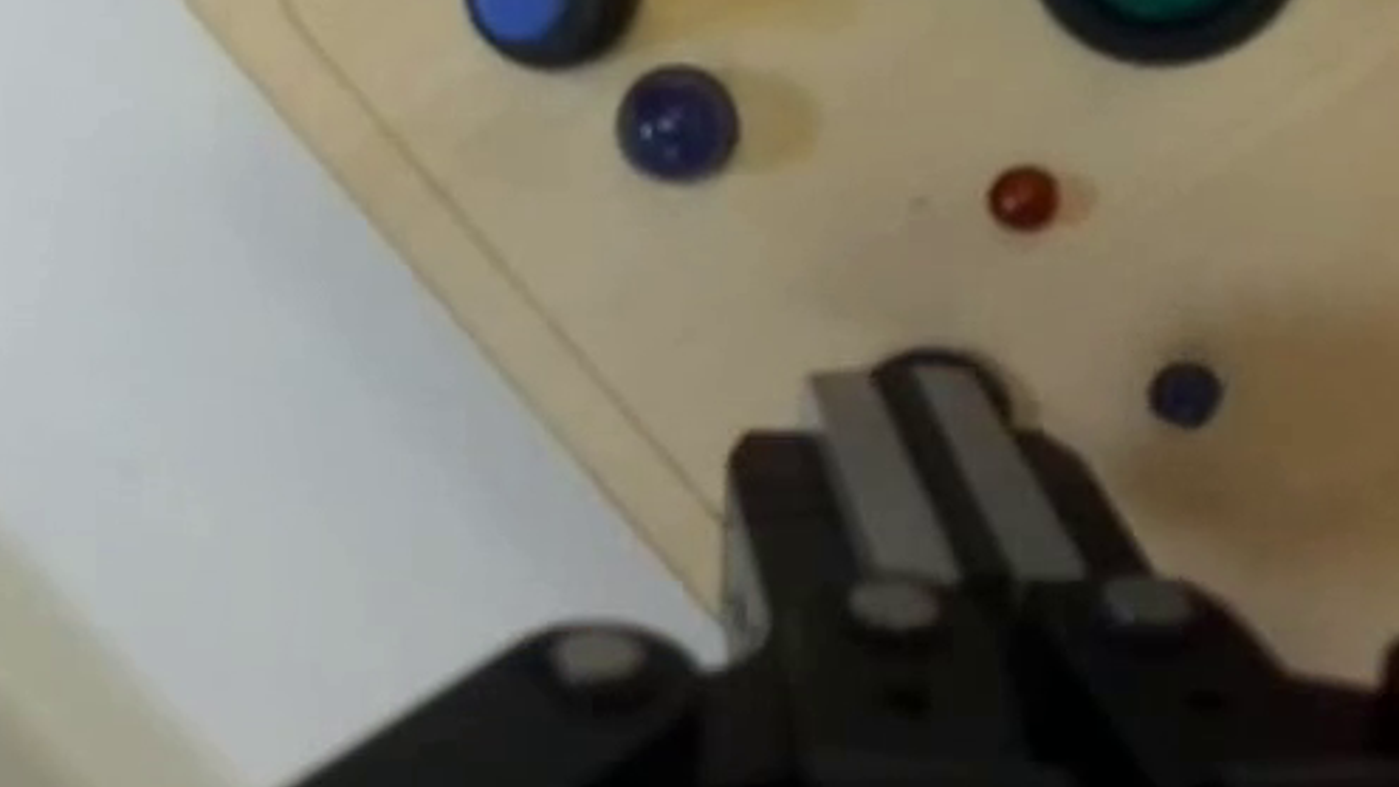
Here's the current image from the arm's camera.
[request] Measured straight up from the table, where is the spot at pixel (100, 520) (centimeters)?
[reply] 0.0
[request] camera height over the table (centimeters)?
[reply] 21.5
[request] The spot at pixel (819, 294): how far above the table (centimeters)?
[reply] 3.3
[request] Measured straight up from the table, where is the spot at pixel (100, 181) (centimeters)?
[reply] 0.0
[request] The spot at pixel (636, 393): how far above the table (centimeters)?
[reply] 3.2
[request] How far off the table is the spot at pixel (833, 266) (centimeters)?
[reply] 3.3
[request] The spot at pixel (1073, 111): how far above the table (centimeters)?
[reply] 3.3
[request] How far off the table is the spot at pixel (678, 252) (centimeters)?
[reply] 3.3
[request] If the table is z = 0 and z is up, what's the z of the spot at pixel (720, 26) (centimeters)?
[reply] 3.3
